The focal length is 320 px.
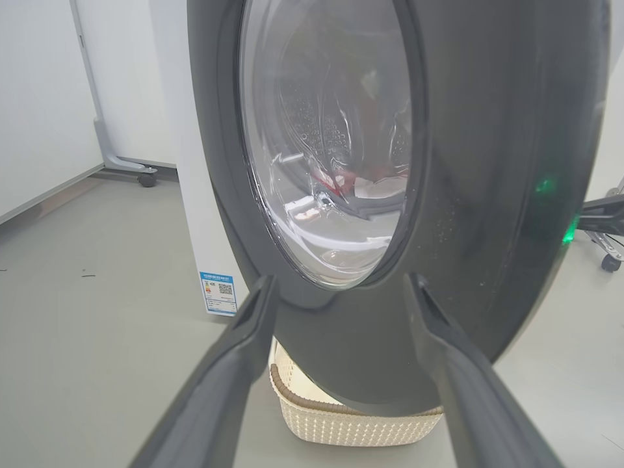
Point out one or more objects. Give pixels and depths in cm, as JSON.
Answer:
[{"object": "caster", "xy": [608, 262], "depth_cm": 71.1}]

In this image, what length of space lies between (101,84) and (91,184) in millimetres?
262

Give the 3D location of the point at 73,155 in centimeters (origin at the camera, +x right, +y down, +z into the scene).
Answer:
(-58.3, -19.2, 79.4)

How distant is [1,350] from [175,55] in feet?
1.715

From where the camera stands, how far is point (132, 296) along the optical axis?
1.979ft

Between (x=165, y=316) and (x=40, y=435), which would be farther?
(x=165, y=316)

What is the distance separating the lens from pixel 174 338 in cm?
54.8

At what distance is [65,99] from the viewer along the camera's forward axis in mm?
727

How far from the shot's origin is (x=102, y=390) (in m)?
0.469

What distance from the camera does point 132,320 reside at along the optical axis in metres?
0.565

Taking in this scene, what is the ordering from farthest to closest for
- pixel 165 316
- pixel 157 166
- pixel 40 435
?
1. pixel 157 166
2. pixel 165 316
3. pixel 40 435

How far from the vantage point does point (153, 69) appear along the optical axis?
730mm

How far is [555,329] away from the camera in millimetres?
571

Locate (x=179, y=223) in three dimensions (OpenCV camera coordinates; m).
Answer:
(-0.319, -0.025, 0.788)

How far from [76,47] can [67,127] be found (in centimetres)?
17.9

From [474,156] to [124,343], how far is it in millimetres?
594

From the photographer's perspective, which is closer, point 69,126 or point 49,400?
point 49,400

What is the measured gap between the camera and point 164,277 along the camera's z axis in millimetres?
645
